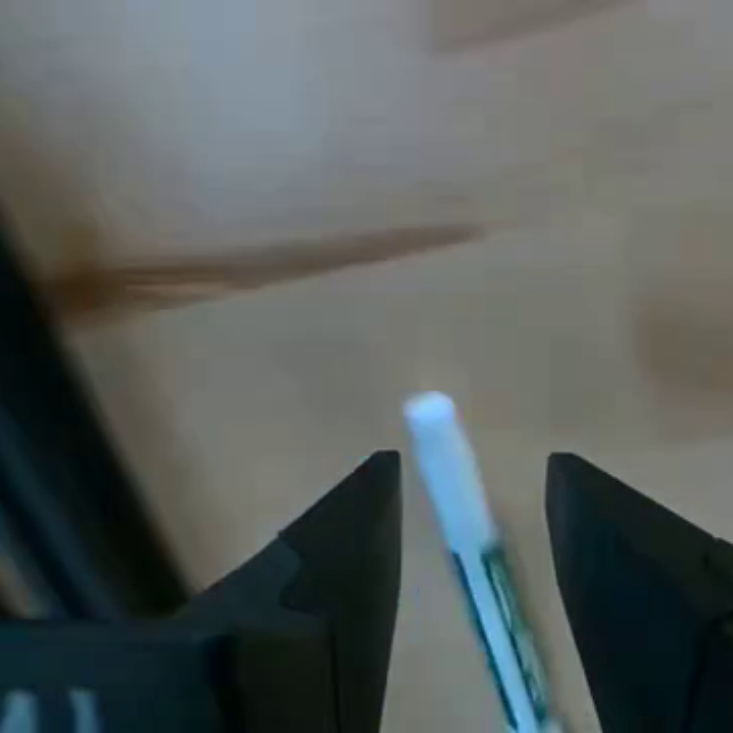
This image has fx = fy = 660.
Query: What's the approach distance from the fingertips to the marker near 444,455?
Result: 2.3 centimetres
